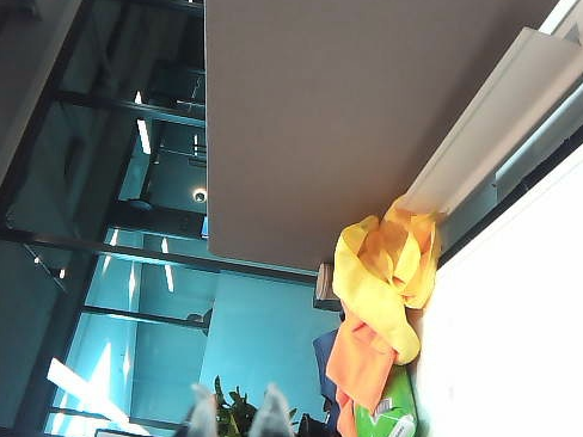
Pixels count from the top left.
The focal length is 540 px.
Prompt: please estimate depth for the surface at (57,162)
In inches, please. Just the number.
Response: 155.2

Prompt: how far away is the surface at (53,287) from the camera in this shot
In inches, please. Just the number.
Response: 158.4

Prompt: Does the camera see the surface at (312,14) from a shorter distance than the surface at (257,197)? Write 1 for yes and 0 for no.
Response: 1

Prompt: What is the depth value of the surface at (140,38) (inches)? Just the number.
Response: 192.0

